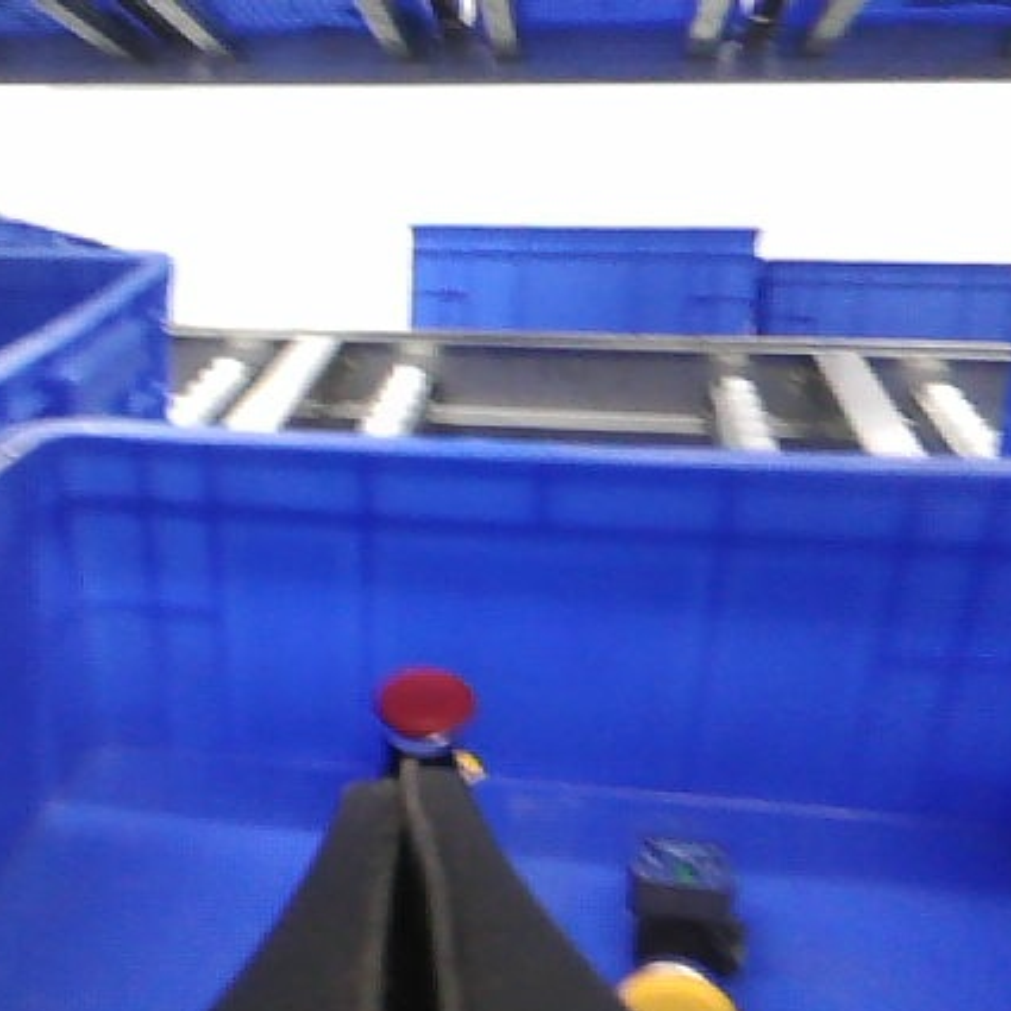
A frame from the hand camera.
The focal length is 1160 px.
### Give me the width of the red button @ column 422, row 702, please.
3.5 cm

